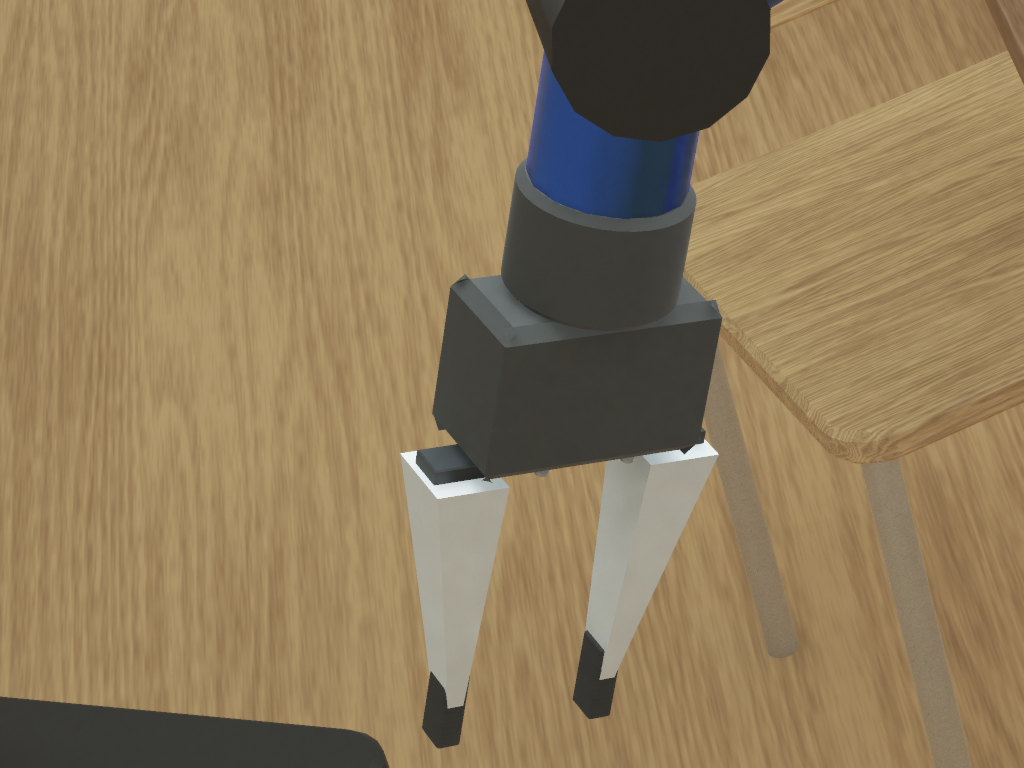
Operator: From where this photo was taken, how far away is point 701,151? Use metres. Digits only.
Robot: 3.80
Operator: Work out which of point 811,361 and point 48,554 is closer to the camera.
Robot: point 811,361
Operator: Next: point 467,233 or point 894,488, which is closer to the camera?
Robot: point 894,488
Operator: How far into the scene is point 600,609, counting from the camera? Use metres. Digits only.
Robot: 1.29
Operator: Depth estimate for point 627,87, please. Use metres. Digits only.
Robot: 1.12
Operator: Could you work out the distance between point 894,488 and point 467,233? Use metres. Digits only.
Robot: 1.32
